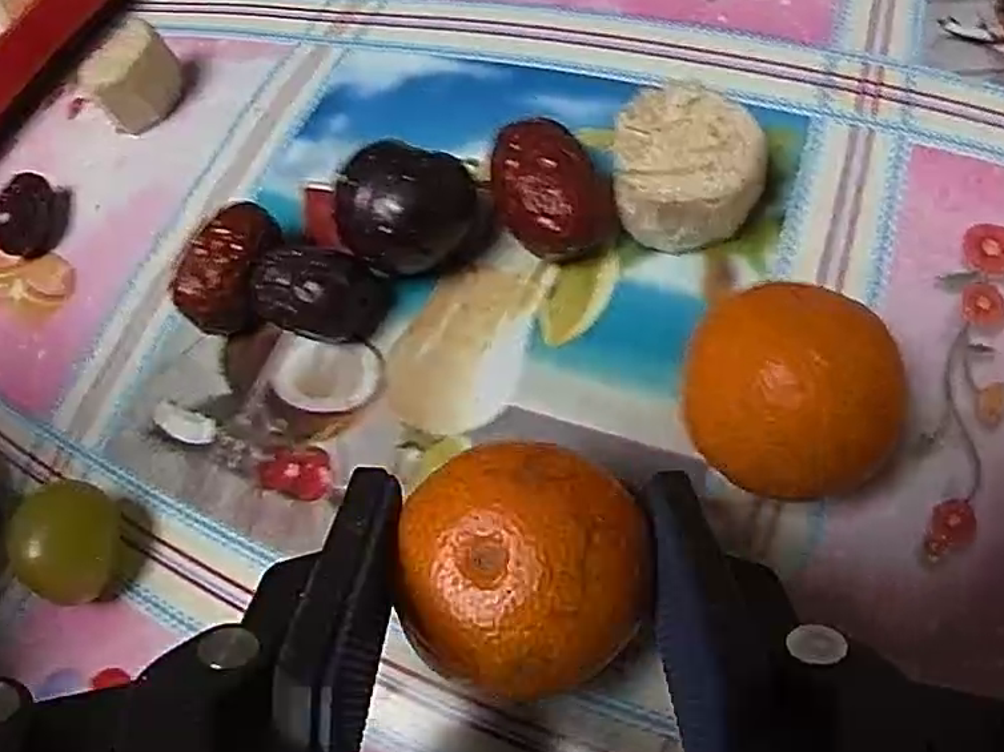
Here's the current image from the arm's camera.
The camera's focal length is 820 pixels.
If x were measured leftward from the right edge, which of the white chunk at 689,156 and the image centre would have the higher x, the object or the centre?
Answer: the centre
If the beige chunk at 133,72 were mistakenly moved to exactly where the white chunk at 689,156 is, would it shift to the left or right?
Answer: right
Is the list [the orange at 792,373, the beige chunk at 133,72] already sorted by image x from smallest to largest, with x growing rightward?
Answer: no
If a depth cutoff kept only the closer of the orange at 792,373 and the beige chunk at 133,72, would the orange at 792,373 be kept?
Answer: yes
If you spun the picture half a turn, which of the beige chunk at 133,72 or the orange at 792,373 would sit higher in the frame?
Answer: the orange
After the wrist spins the camera 360 degrees about its viewing axis, where does the orange at 792,373 appear, left or right?
Answer: right
